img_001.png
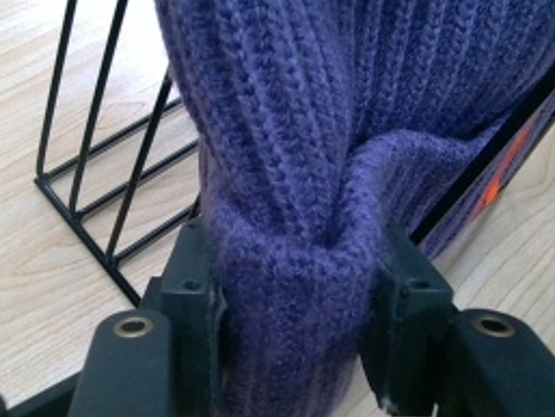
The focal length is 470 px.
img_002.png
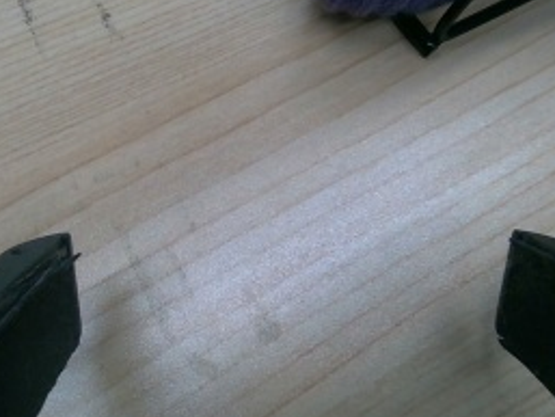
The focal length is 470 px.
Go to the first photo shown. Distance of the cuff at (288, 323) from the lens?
7.6 cm

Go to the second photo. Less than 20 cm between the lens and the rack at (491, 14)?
yep

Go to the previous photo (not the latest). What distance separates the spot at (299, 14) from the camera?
6.7 cm

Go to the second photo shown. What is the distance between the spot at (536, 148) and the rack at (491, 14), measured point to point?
4.2 cm

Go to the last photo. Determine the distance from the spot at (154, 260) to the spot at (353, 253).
4.9 cm

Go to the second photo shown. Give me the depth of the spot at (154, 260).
11.5 cm

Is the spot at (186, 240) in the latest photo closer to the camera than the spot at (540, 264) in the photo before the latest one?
yep

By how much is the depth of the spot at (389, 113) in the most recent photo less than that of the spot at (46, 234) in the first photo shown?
8.3 cm

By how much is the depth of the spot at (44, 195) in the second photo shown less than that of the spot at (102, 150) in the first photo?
12.5 cm

